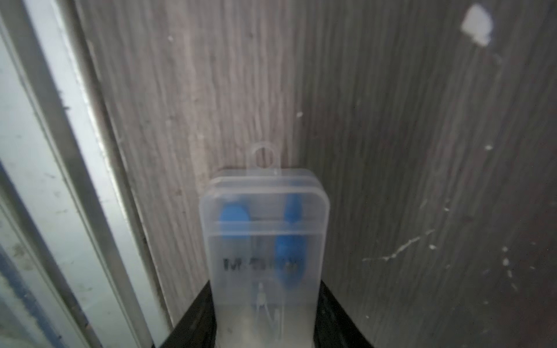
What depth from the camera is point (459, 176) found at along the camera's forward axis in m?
0.072

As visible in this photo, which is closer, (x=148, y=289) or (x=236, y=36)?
(x=236, y=36)

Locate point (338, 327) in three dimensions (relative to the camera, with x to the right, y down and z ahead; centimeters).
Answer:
(2.3, 4.8, 6.6)

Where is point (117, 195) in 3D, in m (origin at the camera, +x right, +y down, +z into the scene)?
(-0.059, 0.007, 0.075)

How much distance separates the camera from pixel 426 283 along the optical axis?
9.1 centimetres

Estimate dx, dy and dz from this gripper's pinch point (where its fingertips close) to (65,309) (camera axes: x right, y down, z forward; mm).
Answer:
(-110, 13, 5)

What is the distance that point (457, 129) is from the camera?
6.6 centimetres

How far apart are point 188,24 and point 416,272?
125mm

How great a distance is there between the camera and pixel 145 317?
99 mm

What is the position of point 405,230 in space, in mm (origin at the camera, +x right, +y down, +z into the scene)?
(55, 21, 80)

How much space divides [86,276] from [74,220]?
29 millimetres

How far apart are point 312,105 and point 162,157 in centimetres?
5.4

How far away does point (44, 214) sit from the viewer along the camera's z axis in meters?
0.078

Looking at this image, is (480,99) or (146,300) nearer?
(480,99)

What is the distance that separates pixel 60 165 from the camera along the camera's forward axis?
71 millimetres

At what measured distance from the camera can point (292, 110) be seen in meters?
0.064

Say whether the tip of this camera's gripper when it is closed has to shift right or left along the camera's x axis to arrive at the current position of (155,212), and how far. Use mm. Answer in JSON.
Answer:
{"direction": "left", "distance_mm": 51}

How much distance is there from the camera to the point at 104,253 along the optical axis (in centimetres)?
8.6

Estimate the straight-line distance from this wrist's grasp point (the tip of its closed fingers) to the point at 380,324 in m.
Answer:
0.056

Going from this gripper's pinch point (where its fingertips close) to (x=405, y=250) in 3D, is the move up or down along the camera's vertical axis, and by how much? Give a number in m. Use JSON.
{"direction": "up", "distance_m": 0.021}

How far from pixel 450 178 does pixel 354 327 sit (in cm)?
6.1

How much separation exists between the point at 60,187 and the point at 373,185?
11.8 cm

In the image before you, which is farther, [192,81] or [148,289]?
[148,289]

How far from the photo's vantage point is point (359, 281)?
0.090 meters

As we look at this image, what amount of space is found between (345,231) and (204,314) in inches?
2.38
